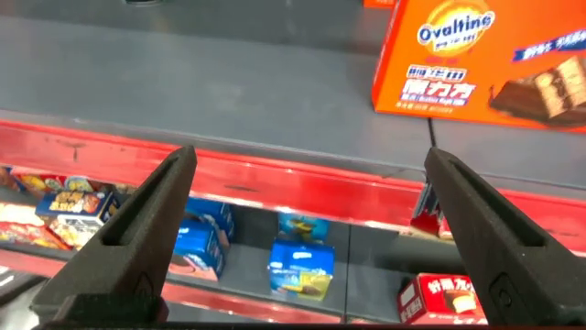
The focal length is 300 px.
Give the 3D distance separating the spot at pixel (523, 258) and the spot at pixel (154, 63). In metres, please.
I get 0.291 m.
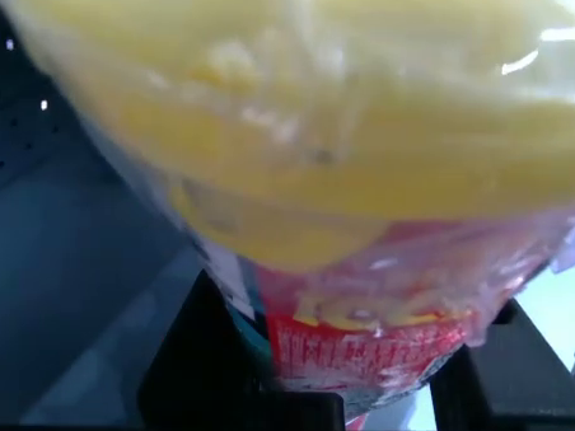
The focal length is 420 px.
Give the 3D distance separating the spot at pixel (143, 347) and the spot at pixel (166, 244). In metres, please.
I get 0.077 m.
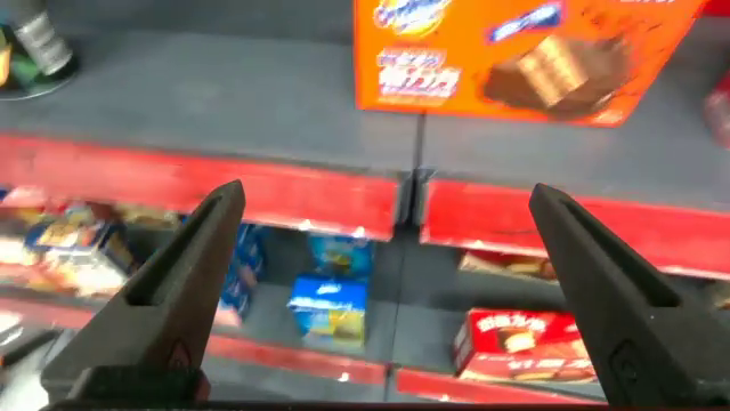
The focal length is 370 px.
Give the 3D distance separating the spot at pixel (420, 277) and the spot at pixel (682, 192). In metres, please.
I get 0.434 m.
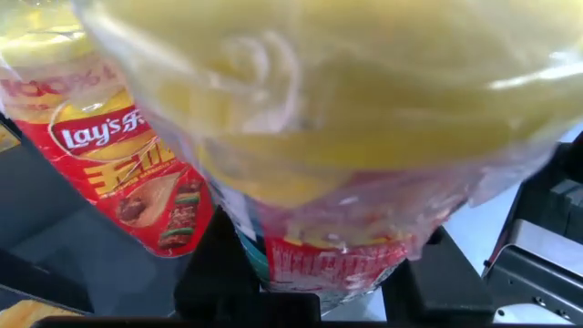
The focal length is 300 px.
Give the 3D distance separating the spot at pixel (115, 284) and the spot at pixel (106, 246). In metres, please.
I get 0.037 m.
